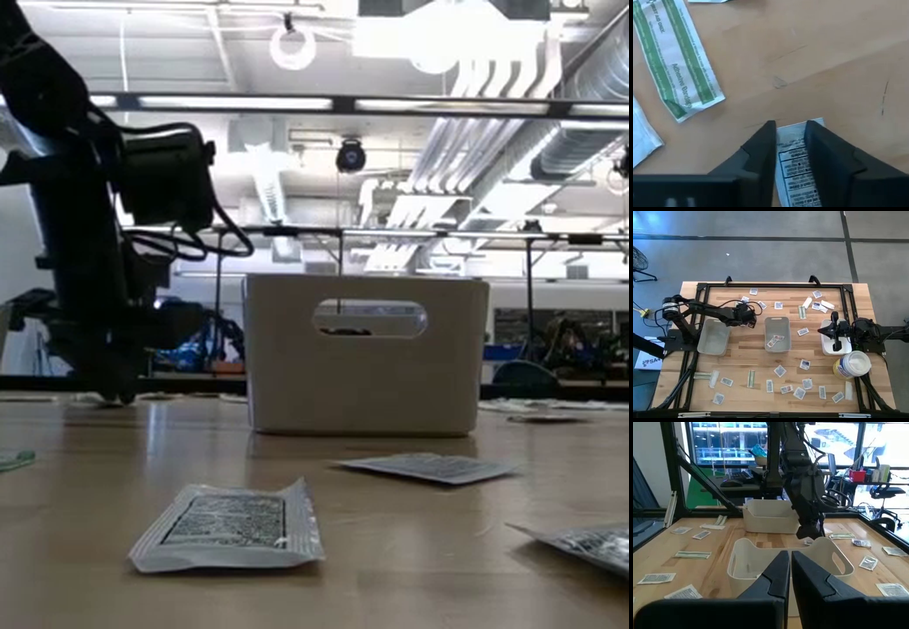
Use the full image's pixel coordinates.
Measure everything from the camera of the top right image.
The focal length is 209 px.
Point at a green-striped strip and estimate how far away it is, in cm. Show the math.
Position in the image: (673, 49)
Endpoints: (647, 63), (700, 40)
Apparent span = √((700 − 647)² + (63 − 40)²) = 58 px
Actual span ≈ 3.5 cm
Depth = focal length × actual span ÷ apparent span = 209 × 3.5 ÷ 58 = 12.6 cm
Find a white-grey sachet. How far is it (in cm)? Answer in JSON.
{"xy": [794, 165], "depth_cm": 10.7}
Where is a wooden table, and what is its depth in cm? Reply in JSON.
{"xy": [844, 49], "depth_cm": 11.0}
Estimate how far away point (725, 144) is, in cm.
11.2
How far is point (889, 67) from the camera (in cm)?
10.7
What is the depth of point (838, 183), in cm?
6.7
